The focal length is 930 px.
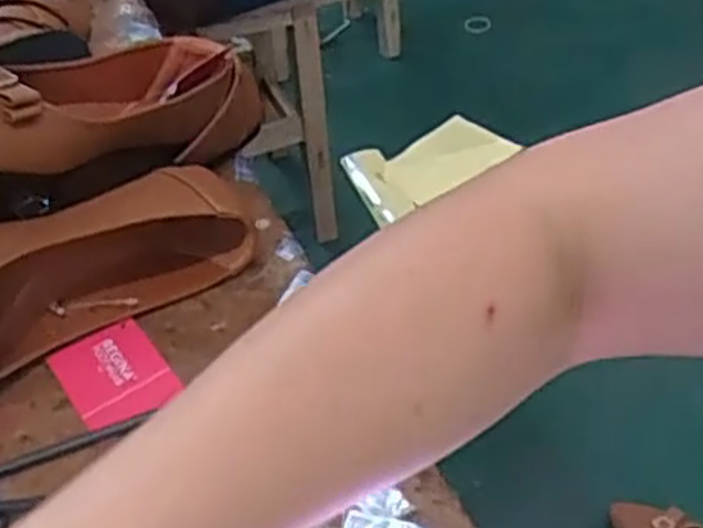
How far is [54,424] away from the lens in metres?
0.513

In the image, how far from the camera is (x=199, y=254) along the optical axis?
1.983 ft

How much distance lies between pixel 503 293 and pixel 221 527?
0.361ft

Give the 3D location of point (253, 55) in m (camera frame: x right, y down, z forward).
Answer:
(-0.175, -0.373, 1.620)

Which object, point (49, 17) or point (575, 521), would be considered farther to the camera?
point (575, 521)

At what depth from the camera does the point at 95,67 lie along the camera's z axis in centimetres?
60.1

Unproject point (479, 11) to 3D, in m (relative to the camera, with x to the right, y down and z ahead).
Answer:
(0.335, -0.661, 2.374)

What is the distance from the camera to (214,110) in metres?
0.622

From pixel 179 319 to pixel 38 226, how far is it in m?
0.102

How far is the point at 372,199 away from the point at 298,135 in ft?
1.160

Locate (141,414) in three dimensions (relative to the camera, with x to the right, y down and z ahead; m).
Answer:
(-0.115, 0.080, 0.511)

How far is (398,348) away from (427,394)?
17 millimetres

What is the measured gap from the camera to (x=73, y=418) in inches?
20.27

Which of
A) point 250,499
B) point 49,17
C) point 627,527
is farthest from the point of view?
point 627,527

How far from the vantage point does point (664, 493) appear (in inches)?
49.94

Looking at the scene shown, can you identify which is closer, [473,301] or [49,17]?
[473,301]

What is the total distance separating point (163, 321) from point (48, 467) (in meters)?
0.113

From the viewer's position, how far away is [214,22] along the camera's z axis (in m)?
1.291

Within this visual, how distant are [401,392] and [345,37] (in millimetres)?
2016

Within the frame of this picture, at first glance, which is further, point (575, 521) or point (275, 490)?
point (575, 521)

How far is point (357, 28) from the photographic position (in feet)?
7.336

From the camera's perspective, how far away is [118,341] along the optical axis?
553mm

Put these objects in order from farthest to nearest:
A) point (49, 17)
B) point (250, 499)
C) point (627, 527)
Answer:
point (627, 527), point (49, 17), point (250, 499)
